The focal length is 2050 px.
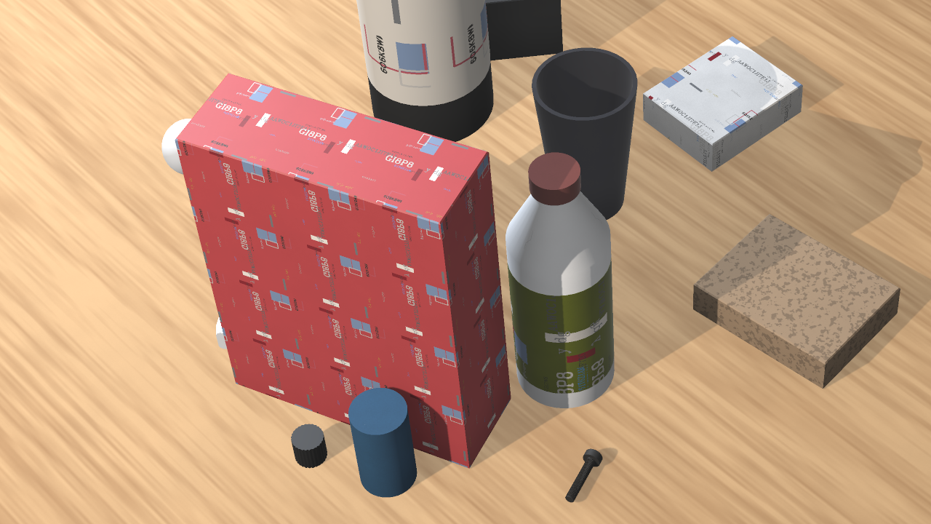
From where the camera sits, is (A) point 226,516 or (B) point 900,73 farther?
(B) point 900,73

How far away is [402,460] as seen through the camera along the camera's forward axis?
4.041 ft

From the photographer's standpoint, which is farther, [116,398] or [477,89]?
[477,89]

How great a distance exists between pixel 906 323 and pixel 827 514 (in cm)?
16.0

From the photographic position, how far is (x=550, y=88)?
4.450 ft

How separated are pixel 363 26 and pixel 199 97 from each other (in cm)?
16.6

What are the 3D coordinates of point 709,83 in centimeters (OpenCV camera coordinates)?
(17.1, -12.5, 143.5)

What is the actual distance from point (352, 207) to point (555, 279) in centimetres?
14.2

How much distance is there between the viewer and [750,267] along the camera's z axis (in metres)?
1.320

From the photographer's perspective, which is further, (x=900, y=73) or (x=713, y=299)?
(x=900, y=73)

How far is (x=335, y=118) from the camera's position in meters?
1.156

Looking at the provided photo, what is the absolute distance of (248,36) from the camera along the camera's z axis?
1544mm

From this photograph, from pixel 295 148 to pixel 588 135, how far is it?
246 millimetres

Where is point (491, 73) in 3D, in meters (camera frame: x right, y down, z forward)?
(0.018, -0.134, 1.458)

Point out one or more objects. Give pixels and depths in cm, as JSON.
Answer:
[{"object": "bolt", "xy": [590, 462], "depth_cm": 124.9}, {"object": "cap", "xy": [309, 445], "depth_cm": 126.0}]

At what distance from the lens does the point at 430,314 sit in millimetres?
1161

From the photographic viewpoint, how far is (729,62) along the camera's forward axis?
56.98 inches

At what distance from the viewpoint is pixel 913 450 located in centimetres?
124.7
